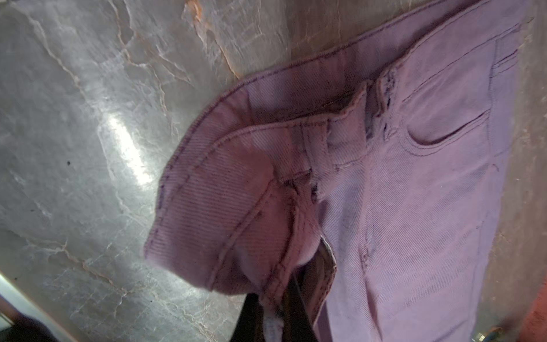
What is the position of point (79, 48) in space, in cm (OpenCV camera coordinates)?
(-9.7, -5.7, 9.5)

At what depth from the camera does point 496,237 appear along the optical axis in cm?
29.0

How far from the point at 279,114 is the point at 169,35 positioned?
0.07 metres

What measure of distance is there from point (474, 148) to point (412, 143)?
3.62 inches

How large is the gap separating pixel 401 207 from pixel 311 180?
0.367 ft

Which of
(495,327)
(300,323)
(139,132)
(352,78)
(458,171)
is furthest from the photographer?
(495,327)

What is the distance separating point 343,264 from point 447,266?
0.616 feet

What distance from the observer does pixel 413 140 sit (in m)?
0.17

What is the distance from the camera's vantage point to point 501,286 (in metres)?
0.37

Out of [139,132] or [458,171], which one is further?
[458,171]

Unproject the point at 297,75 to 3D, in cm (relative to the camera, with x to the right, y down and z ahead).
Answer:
(1.6, -6.0, 12.9)

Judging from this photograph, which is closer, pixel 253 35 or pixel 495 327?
pixel 253 35

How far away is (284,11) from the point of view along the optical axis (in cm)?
11.6

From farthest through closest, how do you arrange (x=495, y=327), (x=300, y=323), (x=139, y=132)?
(x=495, y=327) → (x=139, y=132) → (x=300, y=323)

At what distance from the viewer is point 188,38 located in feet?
0.35

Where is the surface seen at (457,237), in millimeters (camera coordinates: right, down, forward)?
(235, 79, 251)

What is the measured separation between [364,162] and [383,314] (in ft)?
0.75

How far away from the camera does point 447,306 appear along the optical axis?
0.32 m

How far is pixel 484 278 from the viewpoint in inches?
12.95

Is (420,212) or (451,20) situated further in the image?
(420,212)

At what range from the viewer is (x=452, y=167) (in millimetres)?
199

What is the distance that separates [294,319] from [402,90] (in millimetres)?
160

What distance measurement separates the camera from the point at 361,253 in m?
0.20
